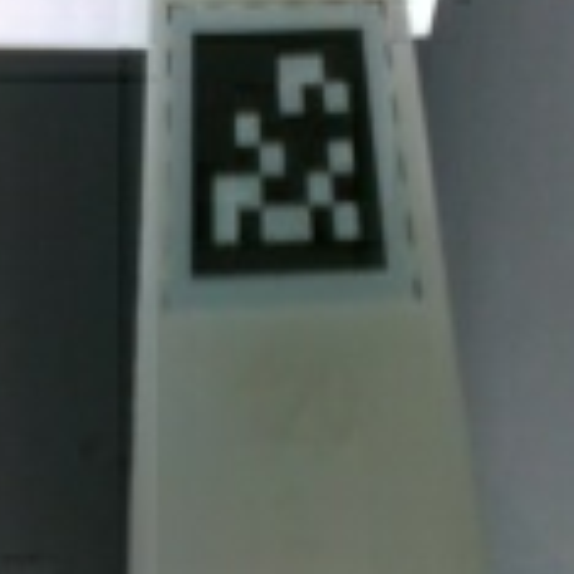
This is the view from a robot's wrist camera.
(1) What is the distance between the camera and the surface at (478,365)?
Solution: 30.9 cm
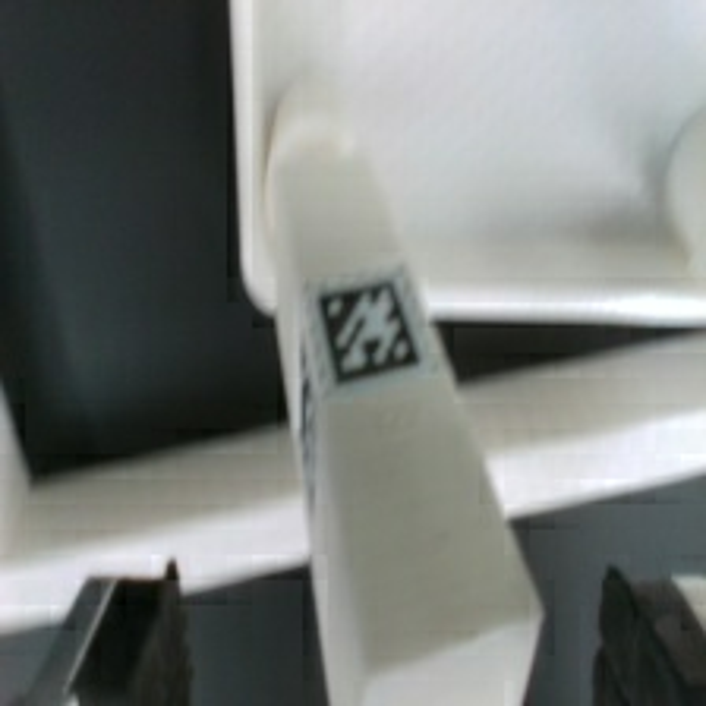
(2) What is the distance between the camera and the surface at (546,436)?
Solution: 21.2 cm
